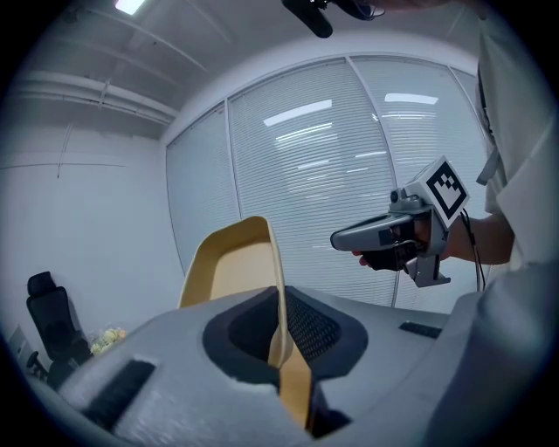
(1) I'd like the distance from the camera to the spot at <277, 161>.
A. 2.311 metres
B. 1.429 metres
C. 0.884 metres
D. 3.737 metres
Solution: C.
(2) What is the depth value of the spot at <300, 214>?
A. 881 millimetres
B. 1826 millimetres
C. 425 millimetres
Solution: A.
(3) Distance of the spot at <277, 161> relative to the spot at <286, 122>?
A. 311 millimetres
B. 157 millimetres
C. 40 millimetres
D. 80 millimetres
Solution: A.
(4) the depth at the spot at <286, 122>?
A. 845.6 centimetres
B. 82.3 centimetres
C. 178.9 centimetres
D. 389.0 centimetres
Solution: B.
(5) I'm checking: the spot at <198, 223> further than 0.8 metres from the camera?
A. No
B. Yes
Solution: B.
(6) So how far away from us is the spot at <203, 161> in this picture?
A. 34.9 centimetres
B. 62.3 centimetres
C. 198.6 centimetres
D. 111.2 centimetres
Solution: D.
